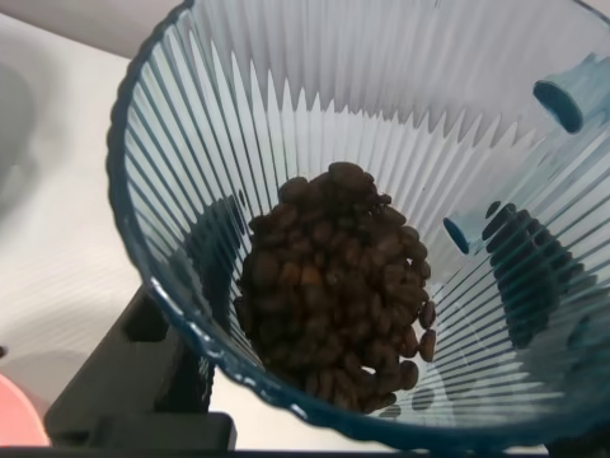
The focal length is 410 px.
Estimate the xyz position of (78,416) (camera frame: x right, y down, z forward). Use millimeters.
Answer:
(-35, 29, 65)

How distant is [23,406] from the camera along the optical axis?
0.661 ft

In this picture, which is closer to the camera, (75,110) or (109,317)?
(109,317)

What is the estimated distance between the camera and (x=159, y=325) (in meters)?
0.082

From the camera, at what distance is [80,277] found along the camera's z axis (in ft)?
0.962

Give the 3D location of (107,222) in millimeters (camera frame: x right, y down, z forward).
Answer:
(-144, -5, 311)

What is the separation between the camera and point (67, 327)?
28.0 cm

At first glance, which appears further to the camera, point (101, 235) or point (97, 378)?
point (101, 235)

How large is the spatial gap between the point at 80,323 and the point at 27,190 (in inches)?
4.32

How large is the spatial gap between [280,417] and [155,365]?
0.737 ft

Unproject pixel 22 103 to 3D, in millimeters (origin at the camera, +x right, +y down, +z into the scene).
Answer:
(-221, -98, 337)

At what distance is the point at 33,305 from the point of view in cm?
28.3

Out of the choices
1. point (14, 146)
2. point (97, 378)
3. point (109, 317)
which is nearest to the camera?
point (97, 378)

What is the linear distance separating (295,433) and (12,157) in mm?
288

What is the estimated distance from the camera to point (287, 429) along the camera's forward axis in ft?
0.893

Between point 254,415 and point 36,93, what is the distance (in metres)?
0.301

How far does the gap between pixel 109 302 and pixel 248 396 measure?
0.375ft

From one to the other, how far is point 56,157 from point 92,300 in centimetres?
11.8

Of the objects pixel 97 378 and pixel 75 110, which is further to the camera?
pixel 75 110

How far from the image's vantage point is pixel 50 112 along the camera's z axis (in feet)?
1.106

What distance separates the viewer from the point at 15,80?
0.344 m

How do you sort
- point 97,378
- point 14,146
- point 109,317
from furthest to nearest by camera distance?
1. point 14,146
2. point 109,317
3. point 97,378

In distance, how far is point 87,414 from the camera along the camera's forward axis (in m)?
0.066
